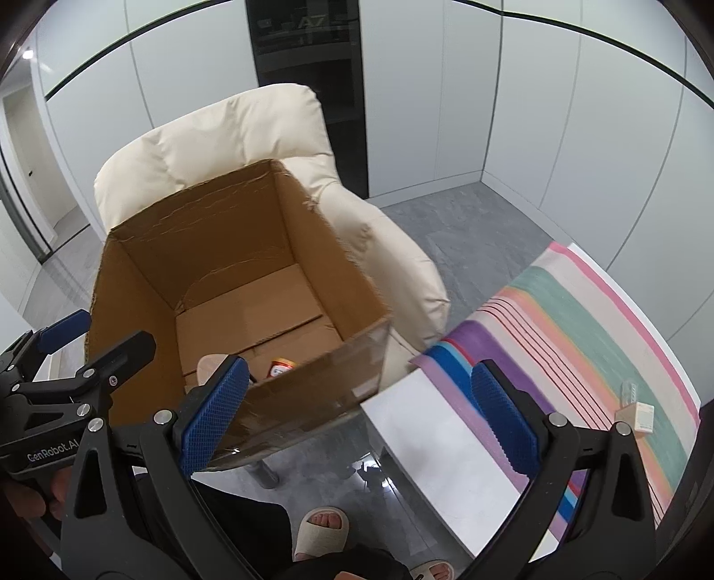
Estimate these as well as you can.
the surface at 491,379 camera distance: 89 mm
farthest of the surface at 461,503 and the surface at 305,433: the surface at 305,433
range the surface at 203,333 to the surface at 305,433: 245 mm
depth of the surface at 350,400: 286 mm
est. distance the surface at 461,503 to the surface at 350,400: 184 mm
